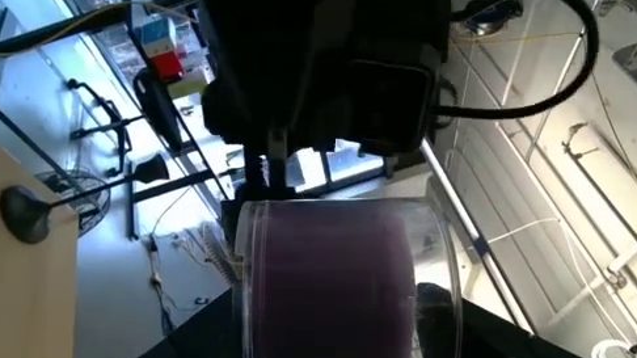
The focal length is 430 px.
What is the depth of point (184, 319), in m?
3.613
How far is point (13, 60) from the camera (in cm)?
236.2
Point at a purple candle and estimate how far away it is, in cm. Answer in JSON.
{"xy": [333, 282], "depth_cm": 8.0}
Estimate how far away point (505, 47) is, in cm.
325.8
